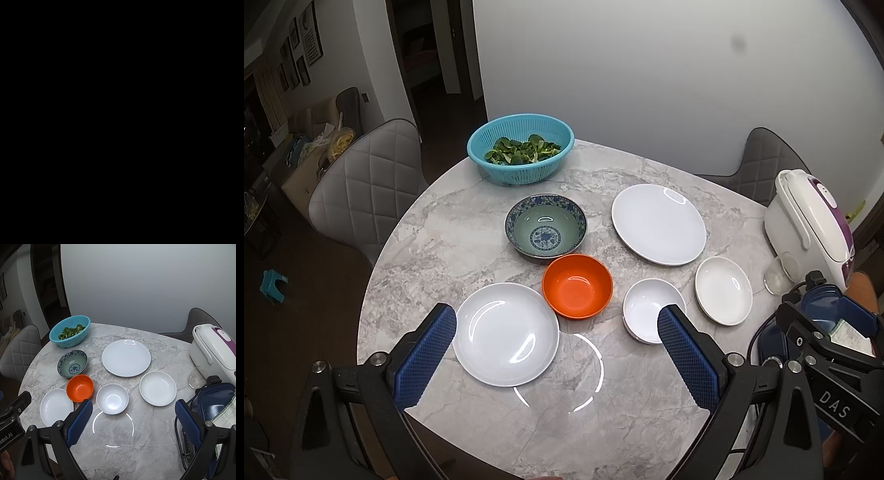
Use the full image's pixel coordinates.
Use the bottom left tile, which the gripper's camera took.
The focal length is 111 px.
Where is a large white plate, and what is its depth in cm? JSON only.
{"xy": [126, 358], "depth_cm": 51.3}
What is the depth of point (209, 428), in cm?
6.0
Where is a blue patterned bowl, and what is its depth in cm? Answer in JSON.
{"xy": [72, 364], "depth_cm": 46.9}
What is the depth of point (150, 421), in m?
0.365
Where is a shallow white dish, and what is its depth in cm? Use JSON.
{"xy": [158, 388], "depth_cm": 44.4}
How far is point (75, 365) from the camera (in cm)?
46.8
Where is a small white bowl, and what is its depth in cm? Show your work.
Pixel: (112, 398)
Opposite edges: (109, 383), (115, 414)
Apparent size = √((115 − 109)² + (414 − 383)²) = 32 px
Real size ≈ 11.3 cm
Depth = focal length × real size / apparent size = 111 × 11.3 / 32 = 39.2 cm
